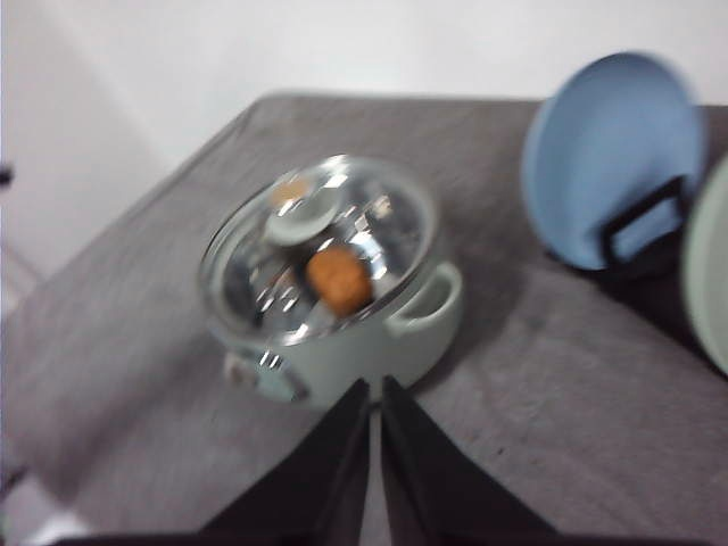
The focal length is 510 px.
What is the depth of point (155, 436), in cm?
55.8
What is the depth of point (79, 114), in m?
1.43
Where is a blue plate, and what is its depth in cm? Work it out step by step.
Pixel: (620, 131)
Edges: (531, 219), (685, 91)
Size in the image = √((685 − 531)² + (219 − 91)²) = 200 px
True size ≈ 19.0 cm
Depth = focal length × true size / size in the image = 510 × 19.0 / 200 = 48.5 cm
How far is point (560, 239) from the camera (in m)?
0.49
